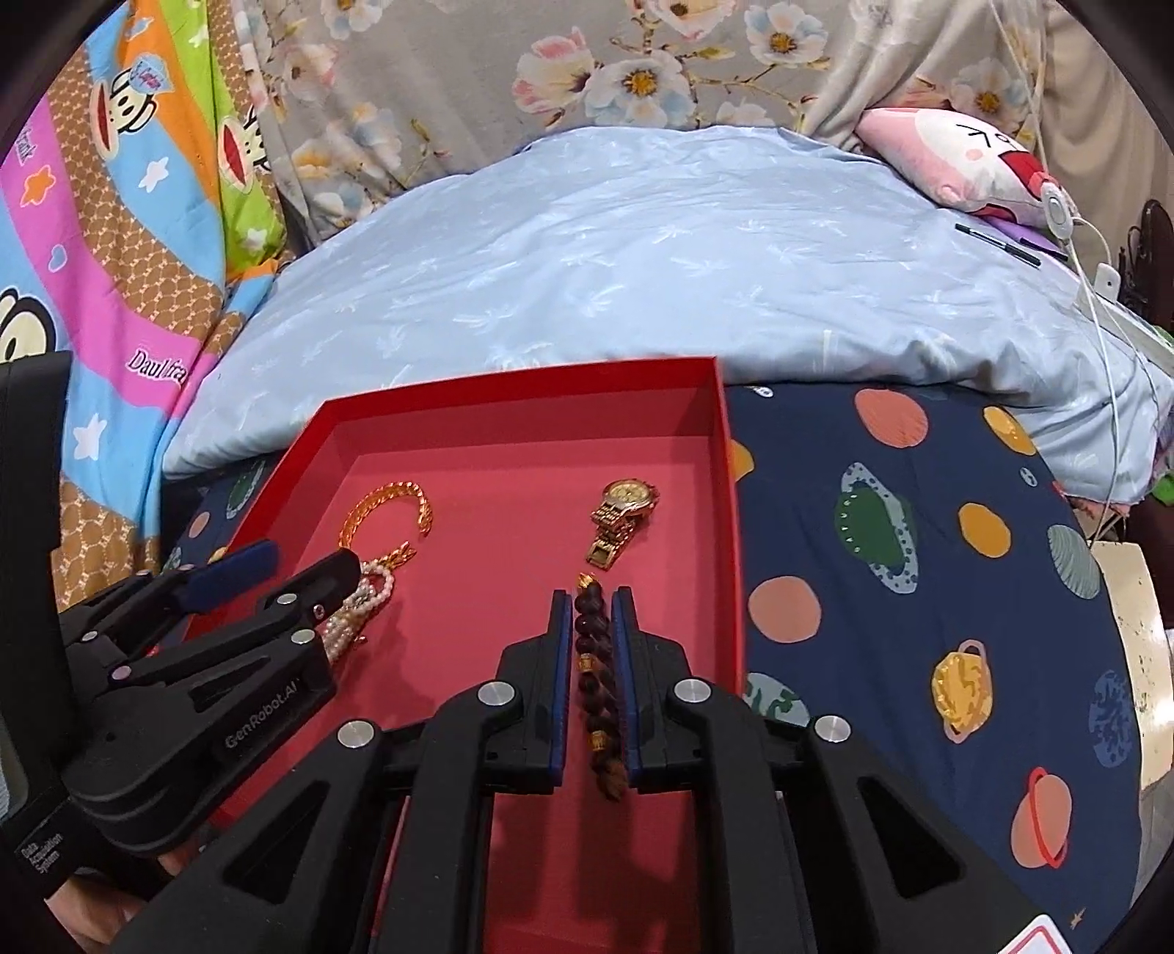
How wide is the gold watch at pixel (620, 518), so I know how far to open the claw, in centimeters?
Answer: 2 centimeters
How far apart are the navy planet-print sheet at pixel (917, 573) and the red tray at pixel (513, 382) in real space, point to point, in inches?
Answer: 8 inches
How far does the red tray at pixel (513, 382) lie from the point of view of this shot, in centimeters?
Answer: 23 centimeters
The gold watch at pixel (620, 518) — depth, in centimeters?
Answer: 19 centimeters
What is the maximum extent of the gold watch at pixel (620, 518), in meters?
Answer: 0.04 meters
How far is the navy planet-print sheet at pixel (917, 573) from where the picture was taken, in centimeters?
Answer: 16 centimeters
